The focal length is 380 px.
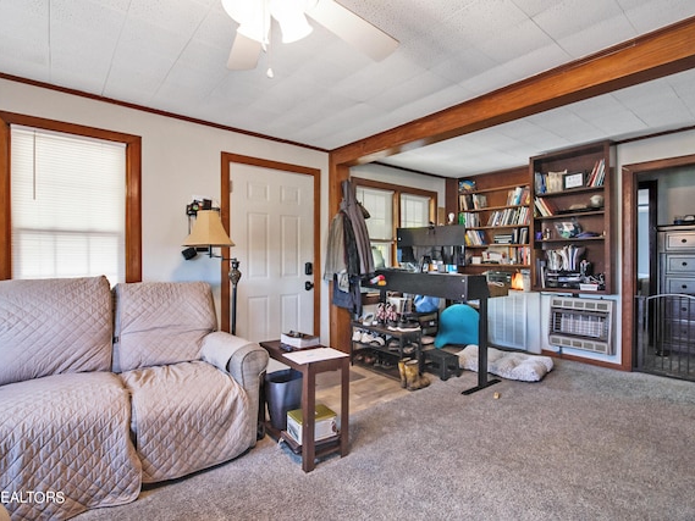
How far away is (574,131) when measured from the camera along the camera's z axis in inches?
140

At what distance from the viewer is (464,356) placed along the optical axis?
3835 mm

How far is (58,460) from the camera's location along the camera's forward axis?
5.27 ft

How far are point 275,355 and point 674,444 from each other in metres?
2.44

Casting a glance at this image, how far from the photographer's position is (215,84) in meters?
2.56

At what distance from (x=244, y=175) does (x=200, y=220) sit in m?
0.88

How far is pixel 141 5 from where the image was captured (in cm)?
176

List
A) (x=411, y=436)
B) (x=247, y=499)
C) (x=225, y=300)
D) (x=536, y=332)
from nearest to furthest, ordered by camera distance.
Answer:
(x=247, y=499) < (x=411, y=436) < (x=225, y=300) < (x=536, y=332)

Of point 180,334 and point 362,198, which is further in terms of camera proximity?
point 362,198

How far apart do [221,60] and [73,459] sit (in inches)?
85.7

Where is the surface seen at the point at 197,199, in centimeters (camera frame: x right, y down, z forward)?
(-127, -52, 323)

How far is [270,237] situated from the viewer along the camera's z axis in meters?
3.67

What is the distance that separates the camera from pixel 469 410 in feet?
9.13

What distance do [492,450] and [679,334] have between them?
11.7 ft

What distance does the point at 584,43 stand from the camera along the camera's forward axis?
2.06 m

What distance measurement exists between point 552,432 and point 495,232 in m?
3.36

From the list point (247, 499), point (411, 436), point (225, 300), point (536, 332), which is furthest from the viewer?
point (536, 332)

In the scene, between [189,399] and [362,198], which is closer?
[189,399]

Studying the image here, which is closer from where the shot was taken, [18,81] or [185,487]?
[185,487]

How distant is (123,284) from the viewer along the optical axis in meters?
2.55

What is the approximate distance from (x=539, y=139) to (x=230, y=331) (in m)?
3.50

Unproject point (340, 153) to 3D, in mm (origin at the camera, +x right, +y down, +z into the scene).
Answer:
(-79, -1126, 4000)

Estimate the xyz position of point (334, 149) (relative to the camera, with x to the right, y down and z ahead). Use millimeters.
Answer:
(-146, -1183, 4066)
